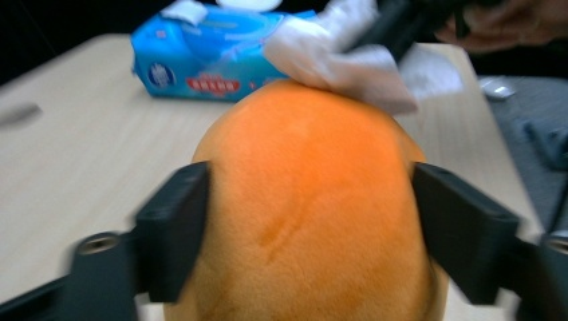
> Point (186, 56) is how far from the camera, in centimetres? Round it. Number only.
30
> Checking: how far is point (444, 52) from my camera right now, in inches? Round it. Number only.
15
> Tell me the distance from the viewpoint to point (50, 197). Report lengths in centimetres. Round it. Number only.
24
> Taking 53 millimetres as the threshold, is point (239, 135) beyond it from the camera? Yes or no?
Yes
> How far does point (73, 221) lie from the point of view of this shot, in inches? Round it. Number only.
9
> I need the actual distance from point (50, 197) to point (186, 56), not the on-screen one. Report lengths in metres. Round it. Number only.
0.18
